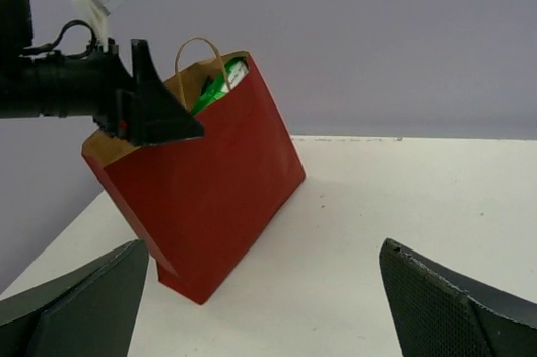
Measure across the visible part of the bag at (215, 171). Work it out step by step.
Actual span: about 29.0 cm
Opposite edges: (130, 225), (285, 128)
Span in pixels = sqrt((285 - 130)^2 + (225 - 128)^2) = 183 px
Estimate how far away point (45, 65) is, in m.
0.366
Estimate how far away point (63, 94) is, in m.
0.374
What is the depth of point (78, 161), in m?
0.942
